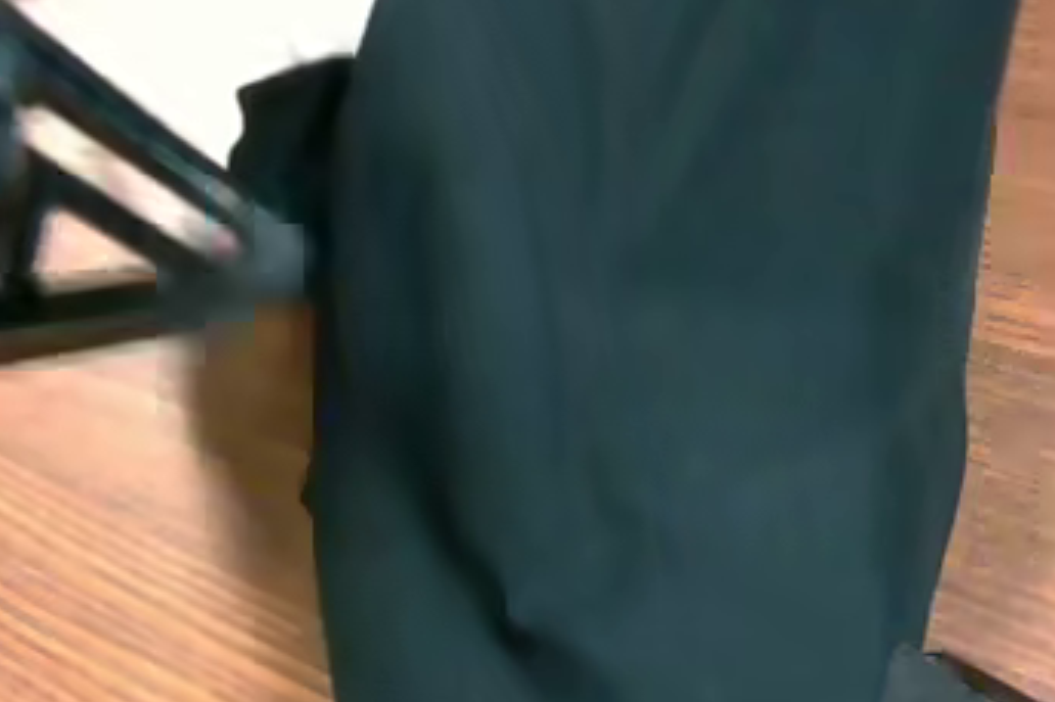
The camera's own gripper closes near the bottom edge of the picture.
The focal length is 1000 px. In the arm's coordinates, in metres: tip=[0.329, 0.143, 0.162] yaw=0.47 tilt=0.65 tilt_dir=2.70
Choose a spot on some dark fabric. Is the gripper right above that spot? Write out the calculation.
Dark fabric: pixel (645, 164)
Where the gripper would land: (724, 516)
Offset right in the image ≈ -0.018 m
Offset up in the image ≈ 0.089 m
Image right, in the arm's axes = (cos(yaw), sin(yaw)) = (cos(0.47), sin(0.47)) = (0.892, 0.453)
Image up, in the arm's axes = (-sin(yaw), cos(yaw)) = (-0.453, 0.892)
Move = offset right × image right + offset up × image up = -0.018 × (0.892, 0.453) + 0.089 × (-0.453, 0.892) = (-0.056, 0.071) m
Goal = tip + move = (0.329, 0.143) + (-0.056, 0.071) = (0.273, 0.214) m
Distance to move = √((-0.056)² + 0.071²) = 0.090 m
Lined up (within 0.02 m)? 0.090 ≥ 0.02, so no
